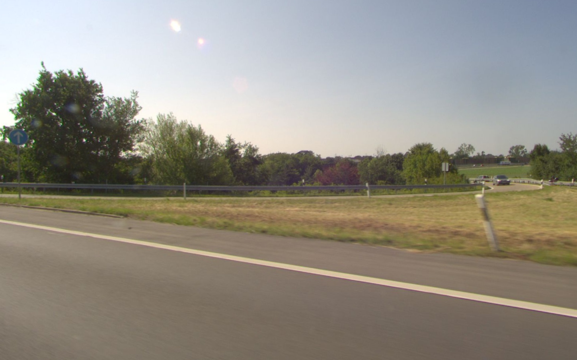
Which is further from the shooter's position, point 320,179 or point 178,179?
point 320,179

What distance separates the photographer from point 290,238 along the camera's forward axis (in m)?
8.82

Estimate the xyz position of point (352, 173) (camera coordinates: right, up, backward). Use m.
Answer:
(6.35, 0.61, -38.22)

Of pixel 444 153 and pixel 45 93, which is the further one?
pixel 444 153

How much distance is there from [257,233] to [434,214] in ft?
40.8

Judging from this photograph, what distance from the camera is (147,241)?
831 cm

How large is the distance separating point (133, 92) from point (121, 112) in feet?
6.28

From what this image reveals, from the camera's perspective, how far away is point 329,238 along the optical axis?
8717 mm

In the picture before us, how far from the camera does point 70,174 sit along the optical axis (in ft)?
108

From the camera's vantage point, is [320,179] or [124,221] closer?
[124,221]

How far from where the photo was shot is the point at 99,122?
34013 millimetres

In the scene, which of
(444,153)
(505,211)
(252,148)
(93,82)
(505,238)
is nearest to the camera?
(505,238)

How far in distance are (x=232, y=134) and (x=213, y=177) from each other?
9343 mm

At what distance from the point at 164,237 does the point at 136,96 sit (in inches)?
1057

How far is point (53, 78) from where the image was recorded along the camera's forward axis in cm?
3340

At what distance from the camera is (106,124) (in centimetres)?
3317

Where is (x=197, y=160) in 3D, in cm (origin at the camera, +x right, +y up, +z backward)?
(-751, 159, -3298)

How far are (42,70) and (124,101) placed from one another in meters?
7.11

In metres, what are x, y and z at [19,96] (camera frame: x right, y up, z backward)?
(-21.60, 6.51, -32.90)

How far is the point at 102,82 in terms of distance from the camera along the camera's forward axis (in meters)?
34.6

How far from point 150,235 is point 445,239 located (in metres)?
6.84

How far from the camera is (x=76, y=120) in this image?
106ft

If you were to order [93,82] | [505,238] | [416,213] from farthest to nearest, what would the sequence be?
1. [93,82]
2. [416,213]
3. [505,238]
